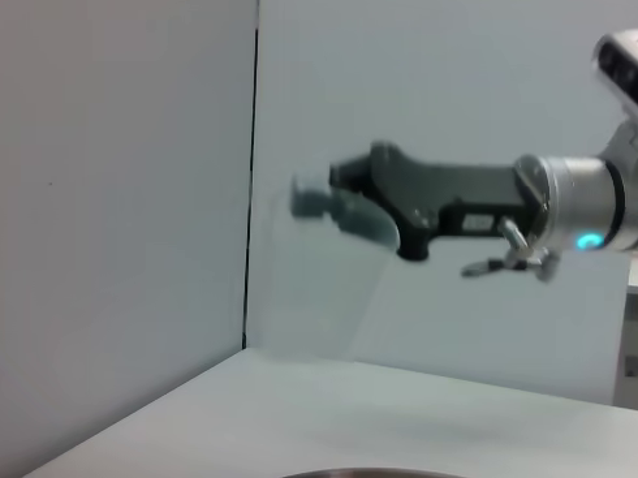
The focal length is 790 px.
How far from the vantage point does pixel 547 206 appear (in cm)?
52.2

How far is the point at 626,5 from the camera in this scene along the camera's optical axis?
0.76 m

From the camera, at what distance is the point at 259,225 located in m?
0.90

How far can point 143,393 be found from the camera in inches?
28.73

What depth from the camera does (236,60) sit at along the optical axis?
83.3cm

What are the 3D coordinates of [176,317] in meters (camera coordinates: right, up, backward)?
(-0.140, -0.077, -0.773)

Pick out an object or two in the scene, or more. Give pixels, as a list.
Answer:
- clear cup (320, 276)

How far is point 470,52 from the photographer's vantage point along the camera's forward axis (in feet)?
2.64

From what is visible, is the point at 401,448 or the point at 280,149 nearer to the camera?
the point at 401,448

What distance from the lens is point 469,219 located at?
1.724 feet

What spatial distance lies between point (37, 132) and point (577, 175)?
14.67 inches

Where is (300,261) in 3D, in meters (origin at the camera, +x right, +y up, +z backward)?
(-0.021, -0.025, -0.885)

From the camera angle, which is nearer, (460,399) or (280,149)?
(460,399)

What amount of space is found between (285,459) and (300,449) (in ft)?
0.07

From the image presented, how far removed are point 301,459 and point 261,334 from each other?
0.30 m

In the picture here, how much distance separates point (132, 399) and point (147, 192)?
187 mm

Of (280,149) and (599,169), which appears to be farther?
(280,149)

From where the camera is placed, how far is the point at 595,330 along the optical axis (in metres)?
0.81
